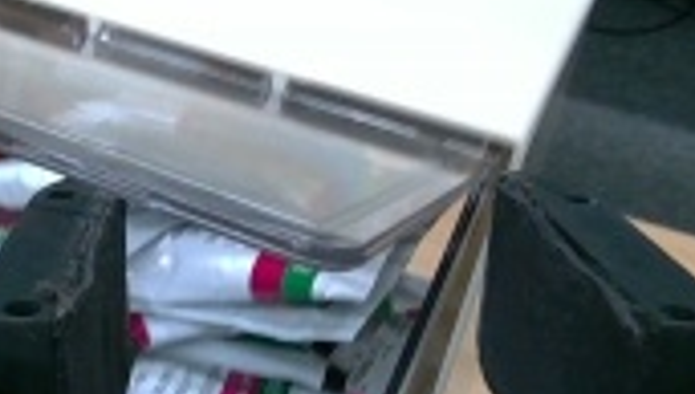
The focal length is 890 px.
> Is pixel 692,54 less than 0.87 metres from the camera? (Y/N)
N.
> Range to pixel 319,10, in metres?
0.186 metres.
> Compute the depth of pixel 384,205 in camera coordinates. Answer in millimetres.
147 millimetres.
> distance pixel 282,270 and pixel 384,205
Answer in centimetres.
3.5 centimetres.
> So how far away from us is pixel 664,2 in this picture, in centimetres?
199.1 centimetres.
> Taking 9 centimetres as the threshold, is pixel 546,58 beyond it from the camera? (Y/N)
Y.
